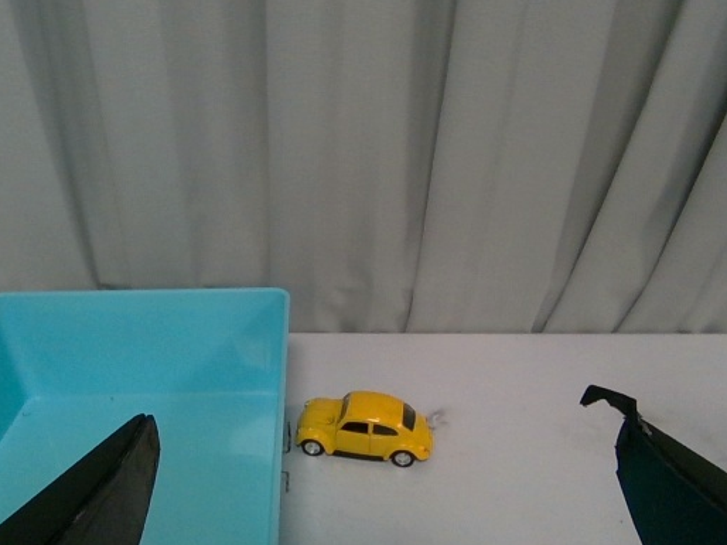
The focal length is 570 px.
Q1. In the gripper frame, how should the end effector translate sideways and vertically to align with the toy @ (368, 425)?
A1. 24 mm right and 222 mm down

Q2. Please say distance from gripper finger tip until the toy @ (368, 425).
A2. 329 mm

